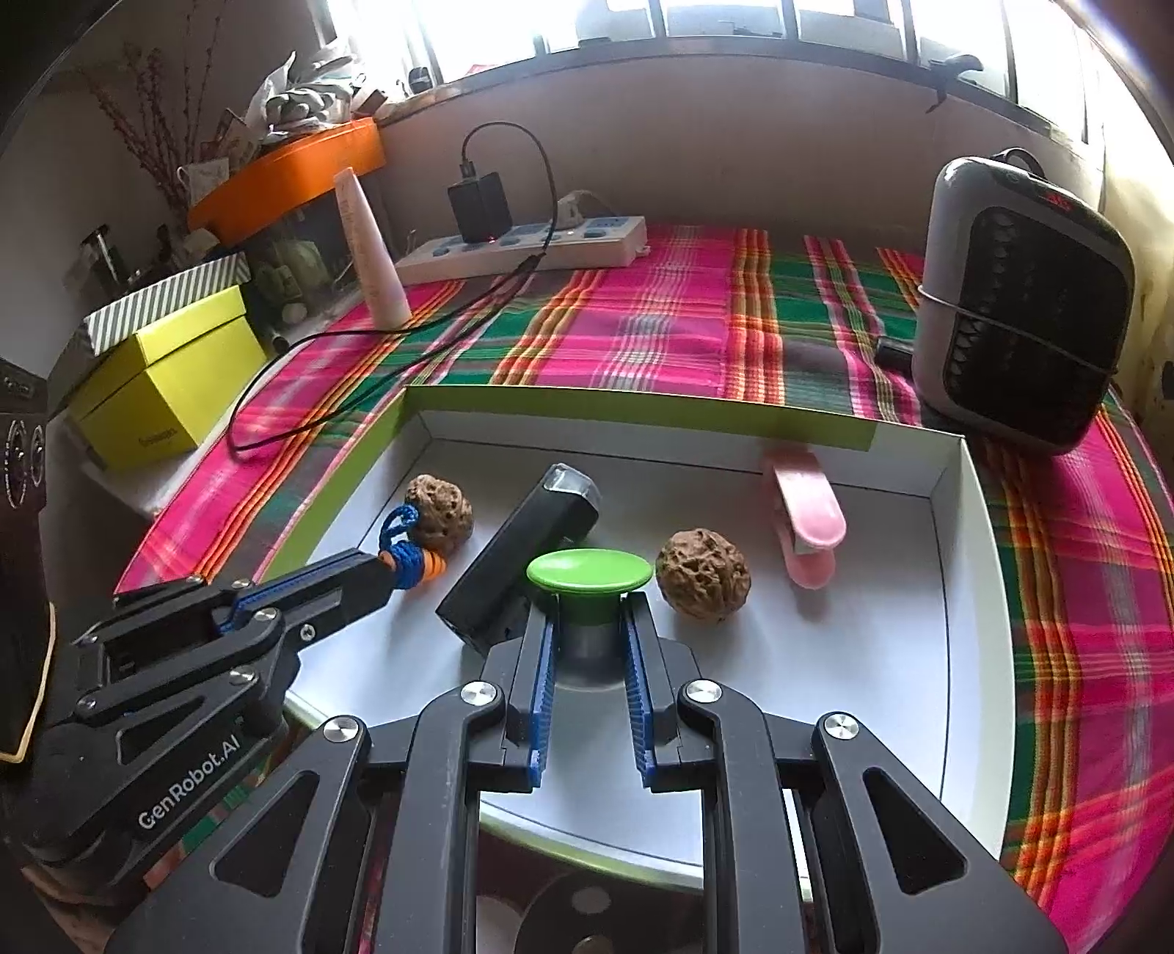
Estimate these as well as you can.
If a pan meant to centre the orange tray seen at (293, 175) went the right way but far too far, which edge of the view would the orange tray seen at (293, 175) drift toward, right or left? Right
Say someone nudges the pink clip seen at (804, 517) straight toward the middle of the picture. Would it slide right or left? Left
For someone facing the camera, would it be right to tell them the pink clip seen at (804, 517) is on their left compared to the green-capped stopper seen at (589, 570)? Yes
